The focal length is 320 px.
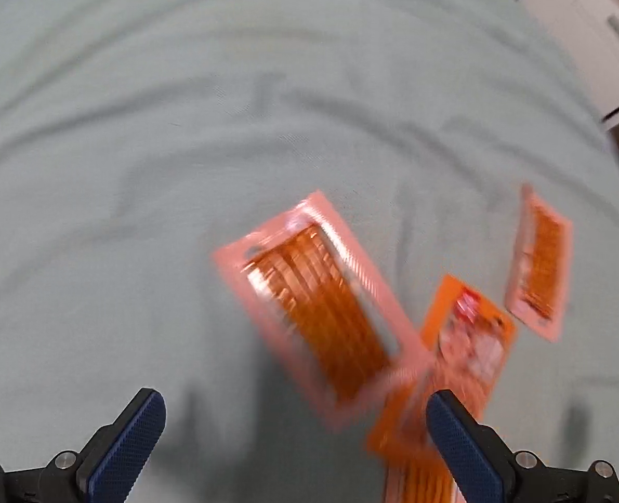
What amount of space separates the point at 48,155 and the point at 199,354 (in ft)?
0.518

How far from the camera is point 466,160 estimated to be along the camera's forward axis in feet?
0.638

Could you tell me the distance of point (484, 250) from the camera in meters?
0.179

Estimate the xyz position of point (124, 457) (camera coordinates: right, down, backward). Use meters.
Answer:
(-0.053, 0.057, -0.066)

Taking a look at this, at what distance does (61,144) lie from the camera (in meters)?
0.149

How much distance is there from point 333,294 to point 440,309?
0.061 m

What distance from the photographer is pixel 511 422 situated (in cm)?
15.5

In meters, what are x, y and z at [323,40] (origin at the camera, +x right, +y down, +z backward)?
(0.012, -0.159, -0.203)

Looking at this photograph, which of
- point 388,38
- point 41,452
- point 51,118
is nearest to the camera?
point 41,452

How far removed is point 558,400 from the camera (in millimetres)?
166

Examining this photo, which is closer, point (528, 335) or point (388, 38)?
point (528, 335)

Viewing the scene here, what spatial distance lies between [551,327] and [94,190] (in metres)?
0.303

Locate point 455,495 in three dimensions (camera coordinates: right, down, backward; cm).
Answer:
(9.2, 14.3, -13.8)

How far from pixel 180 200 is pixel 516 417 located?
0.787 ft

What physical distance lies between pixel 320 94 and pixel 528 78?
0.848 ft

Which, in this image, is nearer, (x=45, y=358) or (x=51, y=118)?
(x=45, y=358)

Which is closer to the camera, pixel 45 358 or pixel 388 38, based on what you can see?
pixel 45 358

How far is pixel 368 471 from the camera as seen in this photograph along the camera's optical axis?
13.5 centimetres

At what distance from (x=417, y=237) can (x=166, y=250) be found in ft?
0.430

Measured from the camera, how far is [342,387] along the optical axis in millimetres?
144

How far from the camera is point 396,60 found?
0.210 meters

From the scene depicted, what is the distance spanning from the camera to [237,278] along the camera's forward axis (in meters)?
0.148

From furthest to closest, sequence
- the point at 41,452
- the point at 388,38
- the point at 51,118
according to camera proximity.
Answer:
the point at 388,38, the point at 51,118, the point at 41,452
